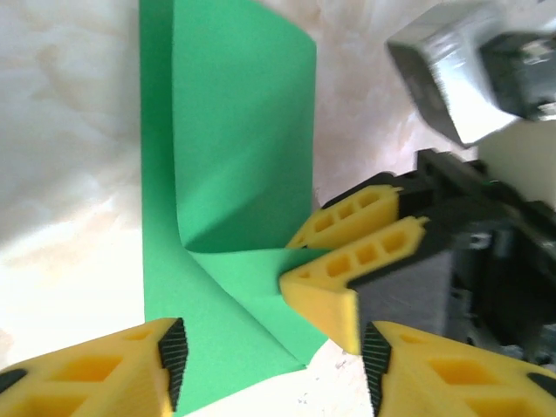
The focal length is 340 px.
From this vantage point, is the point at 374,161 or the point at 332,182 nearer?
the point at 332,182

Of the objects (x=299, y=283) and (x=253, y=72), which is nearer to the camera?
(x=299, y=283)

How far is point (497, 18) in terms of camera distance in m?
0.096

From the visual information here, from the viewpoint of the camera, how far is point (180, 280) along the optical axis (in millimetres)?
157

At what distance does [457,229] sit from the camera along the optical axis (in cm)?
11.8

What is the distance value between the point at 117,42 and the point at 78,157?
0.151 ft

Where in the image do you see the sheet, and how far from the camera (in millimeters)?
[227, 156], 164 millimeters

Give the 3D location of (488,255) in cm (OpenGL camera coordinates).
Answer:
(7.6, -1.7, -12.4)

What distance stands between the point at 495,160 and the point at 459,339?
0.249ft

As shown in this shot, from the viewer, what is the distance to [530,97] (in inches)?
4.00

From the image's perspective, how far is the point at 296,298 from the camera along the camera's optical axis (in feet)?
0.477

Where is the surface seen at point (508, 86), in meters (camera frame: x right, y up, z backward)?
(0.068, 0.036, -0.101)

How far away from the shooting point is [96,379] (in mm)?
73

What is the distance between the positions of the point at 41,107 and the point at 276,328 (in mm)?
143

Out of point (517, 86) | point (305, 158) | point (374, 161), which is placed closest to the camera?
point (517, 86)

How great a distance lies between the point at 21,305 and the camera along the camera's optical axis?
4.66 inches

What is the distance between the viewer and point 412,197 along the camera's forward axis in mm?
150

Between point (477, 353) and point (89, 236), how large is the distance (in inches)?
5.11
